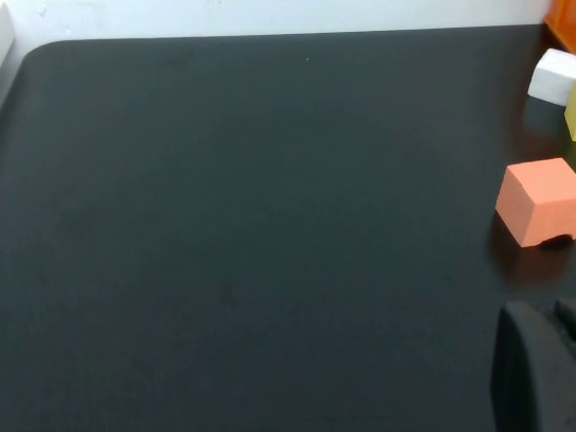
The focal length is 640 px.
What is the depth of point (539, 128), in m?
0.484
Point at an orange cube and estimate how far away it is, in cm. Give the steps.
Location: (544, 201)
Endpoints: (537, 161), (550, 238)
Apparent span = √((550 - 537)² + (238 - 161)²) = 78 px
True span ≈ 4.7 cm
Depth = focal length × true span / apparent span = 640 × 4.7 / 78 = 38.6 cm
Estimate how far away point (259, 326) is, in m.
0.344
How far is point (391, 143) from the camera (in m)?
0.470
